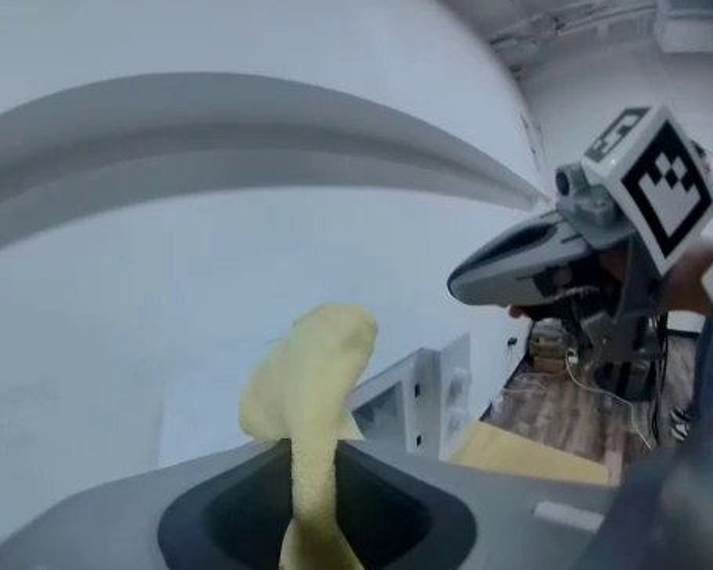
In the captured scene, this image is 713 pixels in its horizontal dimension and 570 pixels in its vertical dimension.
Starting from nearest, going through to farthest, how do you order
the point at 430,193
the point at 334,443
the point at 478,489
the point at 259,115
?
the point at 478,489, the point at 334,443, the point at 259,115, the point at 430,193

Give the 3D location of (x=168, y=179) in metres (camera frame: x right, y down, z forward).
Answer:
(-0.343, -0.220, 0.357)

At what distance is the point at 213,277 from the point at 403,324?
582mm

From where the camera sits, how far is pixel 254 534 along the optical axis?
5.3cm

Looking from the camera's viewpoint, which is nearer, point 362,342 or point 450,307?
point 362,342

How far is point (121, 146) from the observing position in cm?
29.2

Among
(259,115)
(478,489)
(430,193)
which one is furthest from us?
(430,193)

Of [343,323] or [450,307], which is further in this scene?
[450,307]

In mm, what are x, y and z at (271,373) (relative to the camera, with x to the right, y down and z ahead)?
(-43, 46, 111)

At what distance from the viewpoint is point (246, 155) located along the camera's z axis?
462 mm

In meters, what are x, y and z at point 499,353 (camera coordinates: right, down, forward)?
(0.909, 0.394, 1.378)

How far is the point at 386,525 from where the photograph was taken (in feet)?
0.19

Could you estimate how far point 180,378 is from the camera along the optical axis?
351mm

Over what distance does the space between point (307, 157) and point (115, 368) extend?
62.7 centimetres

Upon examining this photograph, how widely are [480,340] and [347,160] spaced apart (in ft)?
3.42

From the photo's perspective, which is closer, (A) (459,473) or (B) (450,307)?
(A) (459,473)

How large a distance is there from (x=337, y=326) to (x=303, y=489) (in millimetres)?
83

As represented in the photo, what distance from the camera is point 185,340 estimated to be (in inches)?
14.42

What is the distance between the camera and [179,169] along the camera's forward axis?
14.61 inches

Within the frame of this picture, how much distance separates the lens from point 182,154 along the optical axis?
1.228ft

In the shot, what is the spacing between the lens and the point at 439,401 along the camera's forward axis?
0.32 metres

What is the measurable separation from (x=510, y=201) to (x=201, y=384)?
202.8 centimetres

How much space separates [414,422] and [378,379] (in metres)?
0.13
